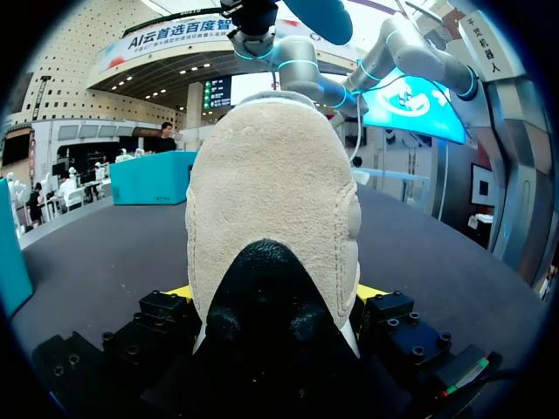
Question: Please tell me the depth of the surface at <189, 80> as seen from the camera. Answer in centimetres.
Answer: About 513.8 centimetres.

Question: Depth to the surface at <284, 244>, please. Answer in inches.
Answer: It's about 2.2 inches away.

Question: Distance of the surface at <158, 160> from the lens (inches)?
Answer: 15.5 inches from the camera.

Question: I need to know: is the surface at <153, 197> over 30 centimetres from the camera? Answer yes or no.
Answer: Yes.

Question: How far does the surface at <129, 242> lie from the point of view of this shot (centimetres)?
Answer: Estimated at 21.3 centimetres.

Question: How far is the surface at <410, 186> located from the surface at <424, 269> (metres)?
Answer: They're about 3.119 metres apart.

